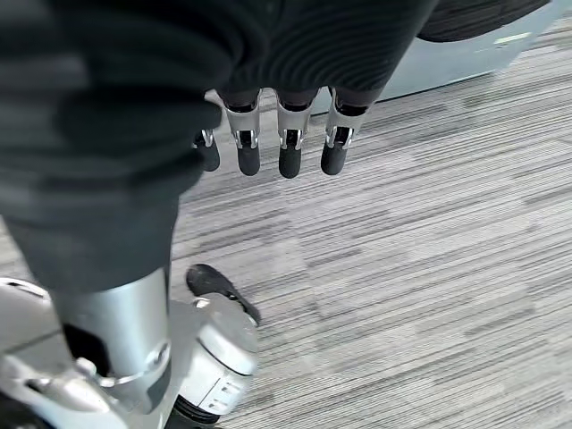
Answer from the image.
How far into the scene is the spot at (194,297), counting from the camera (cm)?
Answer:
Approximately 59.2 cm.
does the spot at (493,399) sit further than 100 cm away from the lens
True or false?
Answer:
False.
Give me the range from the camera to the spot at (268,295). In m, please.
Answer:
Approximately 0.600 m.
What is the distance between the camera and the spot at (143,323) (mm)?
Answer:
Approximately 97 mm.
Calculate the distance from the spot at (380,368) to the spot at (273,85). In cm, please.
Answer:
Approximately 63.7 cm.
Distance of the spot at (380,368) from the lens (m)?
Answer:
Approximately 0.575 m.
